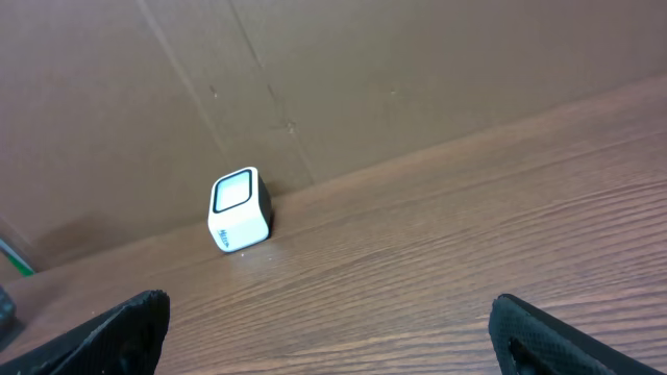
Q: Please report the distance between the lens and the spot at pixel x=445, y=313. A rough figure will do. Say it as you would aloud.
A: Thirty centimetres
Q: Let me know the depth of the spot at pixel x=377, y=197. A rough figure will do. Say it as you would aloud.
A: Fifty-two centimetres
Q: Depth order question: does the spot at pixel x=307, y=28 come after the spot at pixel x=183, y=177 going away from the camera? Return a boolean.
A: False
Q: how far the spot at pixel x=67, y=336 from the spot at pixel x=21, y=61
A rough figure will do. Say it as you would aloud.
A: Eighty centimetres
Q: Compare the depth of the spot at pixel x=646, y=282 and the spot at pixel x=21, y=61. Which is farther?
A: The spot at pixel x=21, y=61
